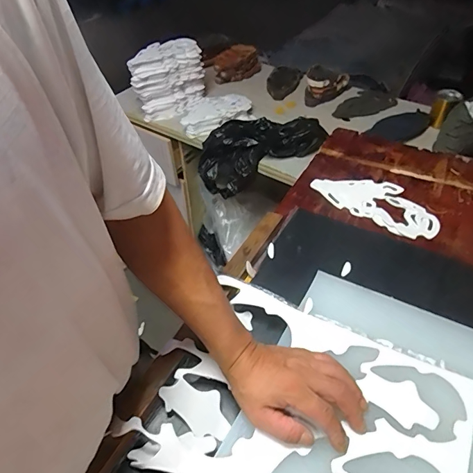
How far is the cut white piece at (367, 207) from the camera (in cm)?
75.3
